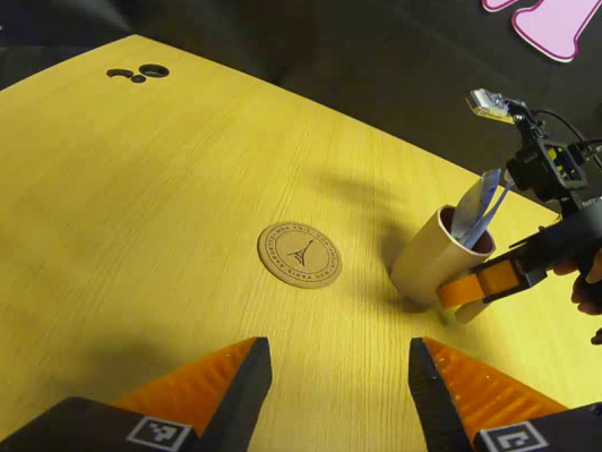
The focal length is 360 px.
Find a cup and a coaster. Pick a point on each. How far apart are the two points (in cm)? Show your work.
Cup: pixel (433, 257), depth ≈ 34.5 cm
Coaster: pixel (299, 254), depth ≈ 36.0 cm
Offset across the image ≈ 13.5 cm
Depth offset = 36.0 - 34.5 = 1.5 cm
Straight-line distance = √(offset across the image² + depth offset²) = √(13.5² + 1.5²) = 13.6 cm
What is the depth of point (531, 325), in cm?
43.3
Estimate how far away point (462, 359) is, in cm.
12.2
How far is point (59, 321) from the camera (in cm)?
18.1
